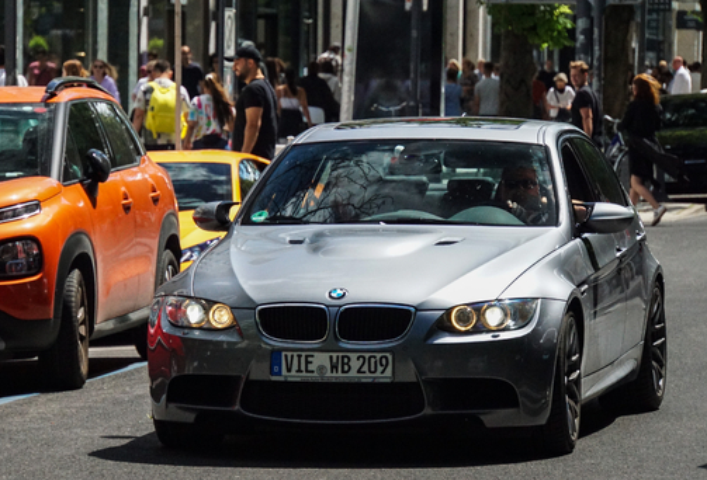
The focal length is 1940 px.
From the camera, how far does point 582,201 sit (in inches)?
364

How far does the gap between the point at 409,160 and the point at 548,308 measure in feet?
4.51

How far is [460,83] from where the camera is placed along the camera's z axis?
37.7 metres

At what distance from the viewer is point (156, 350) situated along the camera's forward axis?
795 cm

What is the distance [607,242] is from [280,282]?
76.9 inches

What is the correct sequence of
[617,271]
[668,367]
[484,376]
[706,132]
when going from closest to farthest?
[484,376]
[617,271]
[668,367]
[706,132]

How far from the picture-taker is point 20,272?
33.0 feet

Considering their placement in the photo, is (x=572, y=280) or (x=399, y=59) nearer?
(x=572, y=280)

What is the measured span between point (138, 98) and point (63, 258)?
12.5 m

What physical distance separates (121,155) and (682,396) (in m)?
3.91

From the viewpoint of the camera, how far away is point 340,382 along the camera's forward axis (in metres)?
7.61

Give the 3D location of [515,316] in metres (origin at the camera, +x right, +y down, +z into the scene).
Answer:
(0.64, 0.30, 7.67)

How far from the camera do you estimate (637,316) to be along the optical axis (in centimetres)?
935

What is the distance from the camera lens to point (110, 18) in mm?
32217

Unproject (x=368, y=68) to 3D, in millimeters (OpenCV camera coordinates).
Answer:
(246, -2743, 30875)

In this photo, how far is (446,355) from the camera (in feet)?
24.8

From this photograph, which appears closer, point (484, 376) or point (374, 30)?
point (484, 376)

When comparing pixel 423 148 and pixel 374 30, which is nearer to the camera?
pixel 423 148

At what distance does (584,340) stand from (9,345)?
3319 millimetres

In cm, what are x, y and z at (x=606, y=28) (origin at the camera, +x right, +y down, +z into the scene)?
(398, -333, 3048)

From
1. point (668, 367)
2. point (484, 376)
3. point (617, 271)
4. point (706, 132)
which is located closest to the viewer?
point (484, 376)

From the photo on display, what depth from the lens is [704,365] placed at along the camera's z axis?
11375mm

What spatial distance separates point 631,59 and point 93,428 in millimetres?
23130
